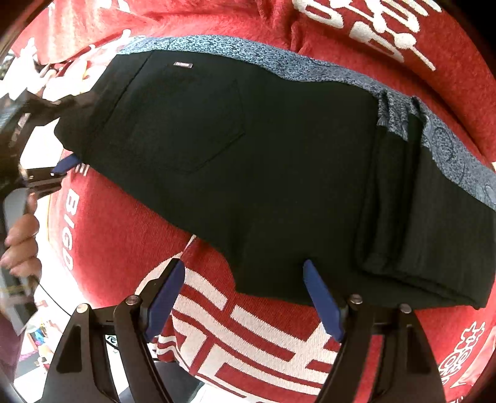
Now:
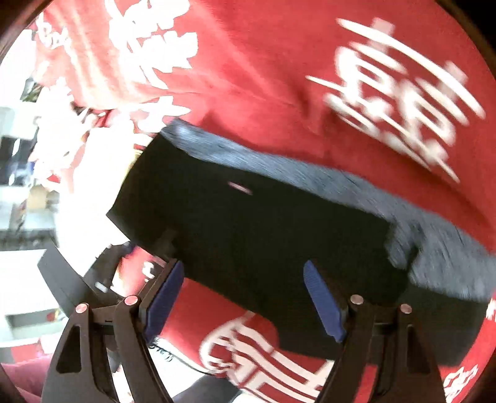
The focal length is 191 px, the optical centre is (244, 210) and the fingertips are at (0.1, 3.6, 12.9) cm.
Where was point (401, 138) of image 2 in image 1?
[368, 24]
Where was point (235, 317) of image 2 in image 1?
[173, 254]
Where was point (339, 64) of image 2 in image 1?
out of view
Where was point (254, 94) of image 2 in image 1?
[214, 3]
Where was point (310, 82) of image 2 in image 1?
out of view
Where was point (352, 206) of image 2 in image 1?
[321, 79]
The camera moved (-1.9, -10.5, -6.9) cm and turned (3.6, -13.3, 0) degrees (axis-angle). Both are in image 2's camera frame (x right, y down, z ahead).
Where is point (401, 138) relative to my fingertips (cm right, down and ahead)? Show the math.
Same point in image 1: (368, 24)
Lens distortion: too large to triangulate
Estimated depth ≈ 13.5 cm
Right of the camera ≈ 16.0 cm
Down from the camera ≈ -7.4 cm
Offset = (right, down, depth) − fingertips = (16.0, -7.4, 13.5) − (0.1, 3.6, 12.9) = (15.9, -11.0, 0.6) cm
Between the fingers? no
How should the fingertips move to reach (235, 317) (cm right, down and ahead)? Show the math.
Same point in image 1: (173, 254)
Lens distortion: too large to triangulate
Estimated depth ≈ 24.8 cm
Right of the camera ≈ -1.4 cm
Down from the camera ≈ 15.6 cm
Offset = (right, down, depth) − fingertips = (-1.4, 15.6, 24.8) − (0.1, 3.6, 12.9) = (-1.5, 12.0, 11.9) cm
Between the fingers? no
